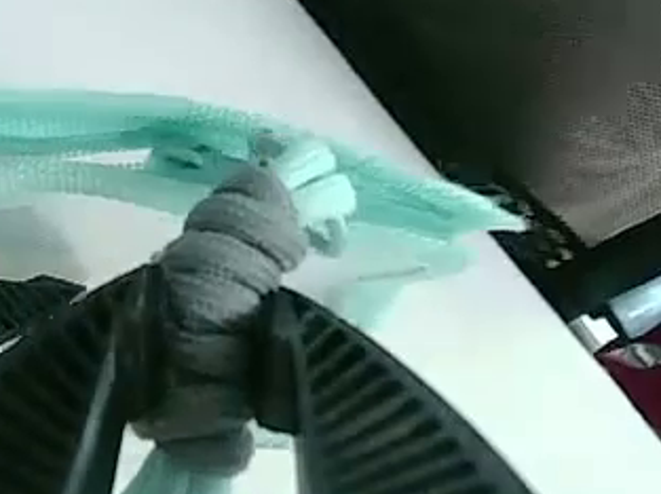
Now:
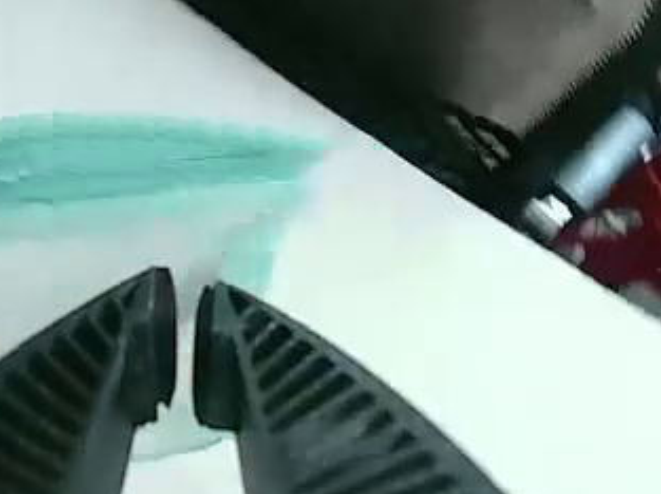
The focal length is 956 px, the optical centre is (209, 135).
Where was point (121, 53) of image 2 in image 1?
[216, 51]
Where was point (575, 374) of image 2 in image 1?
[561, 493]
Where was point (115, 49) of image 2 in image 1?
[212, 45]
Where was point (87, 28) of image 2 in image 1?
[191, 17]
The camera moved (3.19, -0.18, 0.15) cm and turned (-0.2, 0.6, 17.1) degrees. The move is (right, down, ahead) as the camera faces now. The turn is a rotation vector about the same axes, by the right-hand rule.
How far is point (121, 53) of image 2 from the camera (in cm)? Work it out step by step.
In image 1: (216, 51)
Lens distortion: small
Without the rotation = (216, 51) rotated by (0.2, -0.6, -17.1) degrees = (181, 51)
Shift in x = 181 - 121 = 60 px
Pixels from centre = 181 - 209 = -28 px
Depth = (focal length * move right - pixels from centre * move ahead) / shift = (956 * 3.19 - (-28) * 0.15) / 60 = (3049.64 - (-4.2)) / 60 = 3053.84 / 60 = 50.9 cm
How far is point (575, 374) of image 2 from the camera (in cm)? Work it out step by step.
In image 1: (561, 493)
Lens distortion: small
Without the rotation = (561, 493) rotated by (0.2, -0.6, -17.1) degrees = (638, 371)
Shift in x = 638 - 575 = 63 px
Pixels from centre = 638 - 209 = 429 px
Depth = (focal length * move right - pixels from centre * move ahead) / shift = (956 * 3.19 - 429 * 0.15) / 63 = (3049.64 - 64.35) / 63 = 2985.29 / 63 = 47.4 cm
